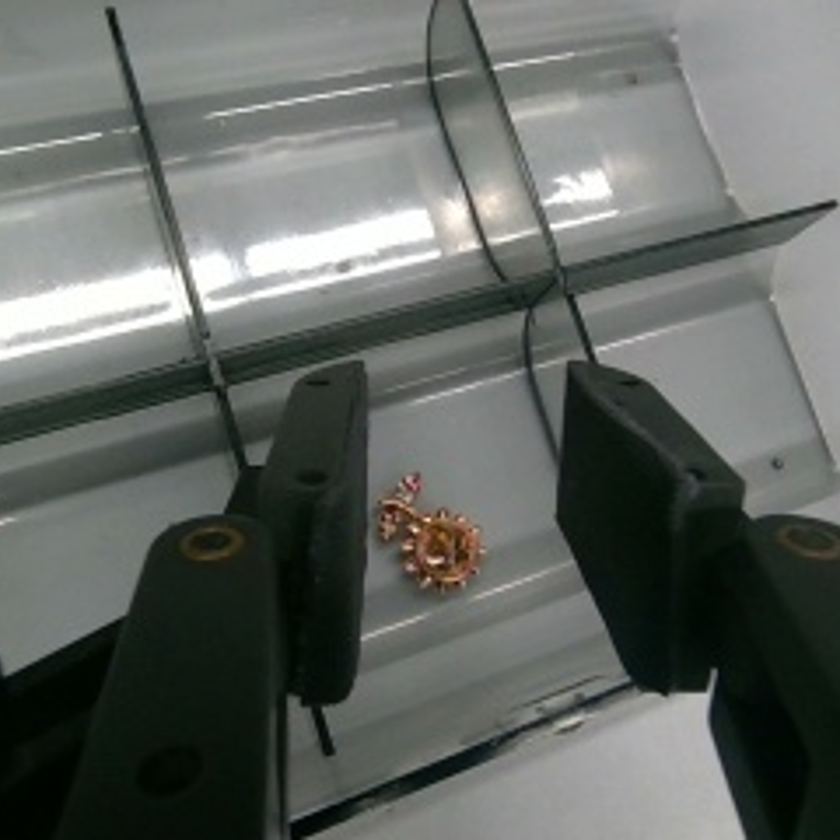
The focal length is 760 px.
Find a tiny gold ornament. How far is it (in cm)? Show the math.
Pixel: (442, 551)
Opposite edges: (390, 496), (469, 576)
Apparent span = √((469 - 390)² + (576 - 496)²) = 112 px
True span ≈ 2.0 cm
Depth = focal length · true span / apparent span = 760 · 2.0 / 112 = 13.6 cm
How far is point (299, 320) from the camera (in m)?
0.14
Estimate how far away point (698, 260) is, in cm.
14.8
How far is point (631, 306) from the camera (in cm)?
15.5
